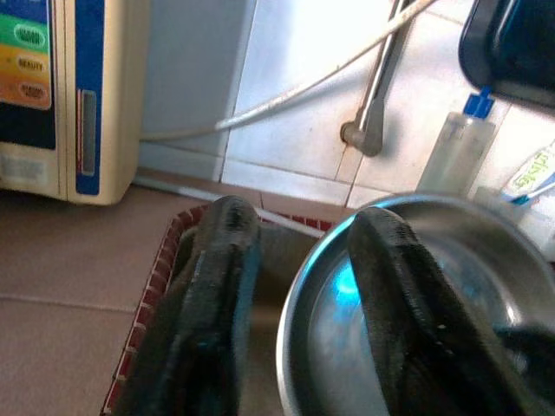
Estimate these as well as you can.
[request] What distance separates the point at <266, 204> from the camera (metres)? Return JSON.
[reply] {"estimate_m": 0.469}
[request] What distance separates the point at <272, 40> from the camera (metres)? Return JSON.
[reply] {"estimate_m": 0.427}
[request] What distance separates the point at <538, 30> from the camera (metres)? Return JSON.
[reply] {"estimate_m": 0.414}
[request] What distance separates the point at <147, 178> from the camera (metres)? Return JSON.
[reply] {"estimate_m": 0.417}
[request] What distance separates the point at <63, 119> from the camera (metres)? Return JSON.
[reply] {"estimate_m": 0.271}
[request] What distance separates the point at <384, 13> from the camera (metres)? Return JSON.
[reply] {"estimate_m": 0.433}
